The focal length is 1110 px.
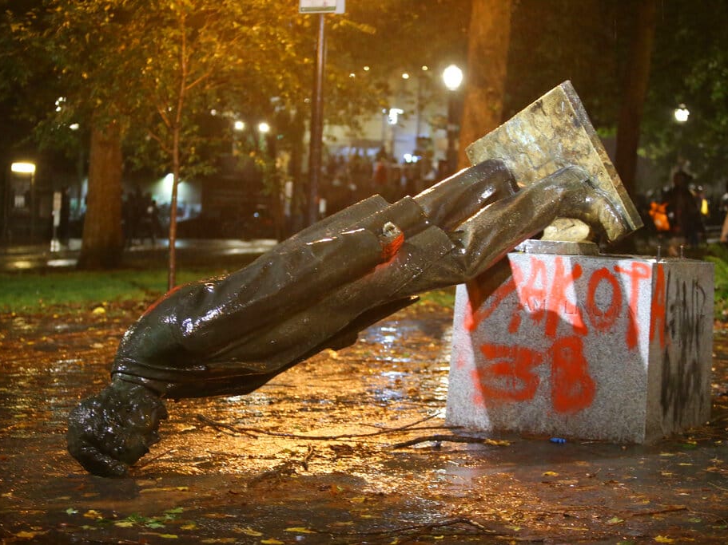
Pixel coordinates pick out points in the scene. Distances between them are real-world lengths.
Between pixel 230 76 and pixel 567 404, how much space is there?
12.9 metres

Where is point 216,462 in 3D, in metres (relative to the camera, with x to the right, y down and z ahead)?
(-0.87, 1.12, 6.59)

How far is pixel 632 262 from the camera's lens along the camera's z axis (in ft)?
23.8

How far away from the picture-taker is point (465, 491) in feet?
19.6

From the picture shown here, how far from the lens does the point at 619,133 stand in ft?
90.3

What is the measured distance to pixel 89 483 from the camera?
5979 millimetres

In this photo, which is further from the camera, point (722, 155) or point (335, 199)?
point (722, 155)

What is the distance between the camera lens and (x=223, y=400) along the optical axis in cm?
883

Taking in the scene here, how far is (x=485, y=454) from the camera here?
6.96 m

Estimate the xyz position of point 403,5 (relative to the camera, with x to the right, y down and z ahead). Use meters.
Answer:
(0.92, -6.13, 25.57)

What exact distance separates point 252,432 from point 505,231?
218 centimetres

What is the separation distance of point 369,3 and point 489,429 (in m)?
12.6

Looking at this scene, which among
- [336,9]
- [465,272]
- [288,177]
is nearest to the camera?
[465,272]

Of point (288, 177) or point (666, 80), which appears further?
point (666, 80)

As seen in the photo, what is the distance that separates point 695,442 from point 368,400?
2693 mm

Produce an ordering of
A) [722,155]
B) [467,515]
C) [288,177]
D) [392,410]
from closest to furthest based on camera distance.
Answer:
[467,515] < [392,410] < [288,177] < [722,155]

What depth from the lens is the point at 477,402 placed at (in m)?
7.68

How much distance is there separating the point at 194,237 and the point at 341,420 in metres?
38.0

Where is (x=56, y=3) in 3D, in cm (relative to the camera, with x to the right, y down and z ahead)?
(-438, -384, 1590)

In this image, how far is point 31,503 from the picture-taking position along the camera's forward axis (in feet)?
18.2

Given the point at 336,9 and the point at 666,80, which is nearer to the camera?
the point at 336,9

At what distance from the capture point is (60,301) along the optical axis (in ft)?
55.4

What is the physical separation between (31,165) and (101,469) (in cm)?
3323
